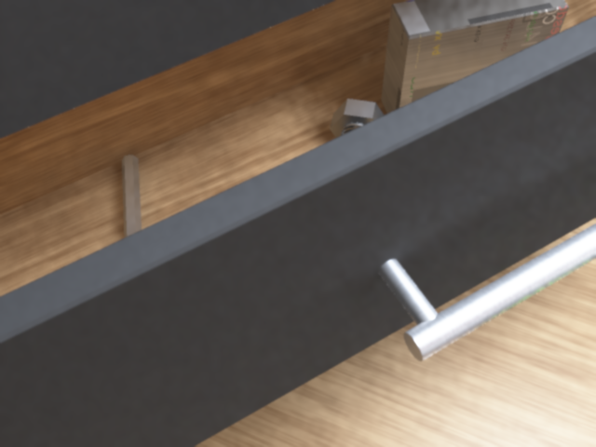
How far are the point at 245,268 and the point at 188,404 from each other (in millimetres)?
78

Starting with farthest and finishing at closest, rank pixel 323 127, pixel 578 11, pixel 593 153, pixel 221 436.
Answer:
1. pixel 221 436
2. pixel 578 11
3. pixel 323 127
4. pixel 593 153

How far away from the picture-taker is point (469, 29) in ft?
1.04

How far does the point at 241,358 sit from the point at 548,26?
0.22 m

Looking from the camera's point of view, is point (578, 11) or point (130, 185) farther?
point (578, 11)

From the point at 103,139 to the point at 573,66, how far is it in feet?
0.75

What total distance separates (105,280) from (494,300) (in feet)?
0.43

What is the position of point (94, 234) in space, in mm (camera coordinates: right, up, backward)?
(-101, -5, -340)

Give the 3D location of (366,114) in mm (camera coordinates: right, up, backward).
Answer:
(34, 55, -345)

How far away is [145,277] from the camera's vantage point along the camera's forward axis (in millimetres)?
172

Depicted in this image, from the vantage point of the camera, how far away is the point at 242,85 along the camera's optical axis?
0.37 metres

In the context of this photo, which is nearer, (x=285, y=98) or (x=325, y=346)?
(x=325, y=346)

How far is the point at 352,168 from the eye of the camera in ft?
0.61

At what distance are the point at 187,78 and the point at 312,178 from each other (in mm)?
183

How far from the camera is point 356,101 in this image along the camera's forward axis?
0.35 metres

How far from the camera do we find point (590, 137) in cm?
25.6

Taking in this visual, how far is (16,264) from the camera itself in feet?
1.09

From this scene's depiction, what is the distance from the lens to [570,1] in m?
0.42

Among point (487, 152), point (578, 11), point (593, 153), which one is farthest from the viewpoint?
point (578, 11)

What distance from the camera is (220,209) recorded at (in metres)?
0.18

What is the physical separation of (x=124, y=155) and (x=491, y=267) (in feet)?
0.63

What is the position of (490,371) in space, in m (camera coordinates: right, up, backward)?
(0.133, -0.102, -0.476)
